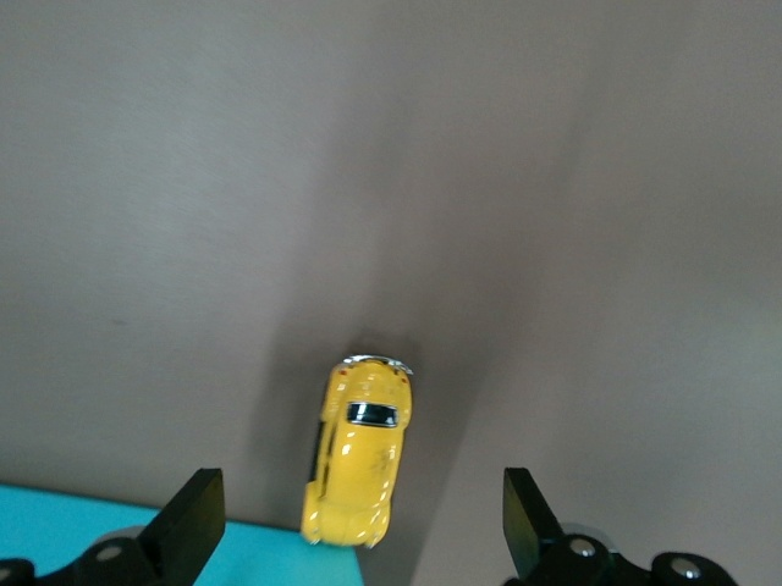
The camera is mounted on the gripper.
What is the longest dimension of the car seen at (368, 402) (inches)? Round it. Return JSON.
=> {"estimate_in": 4}
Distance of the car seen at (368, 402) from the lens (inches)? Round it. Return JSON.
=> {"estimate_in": 9}
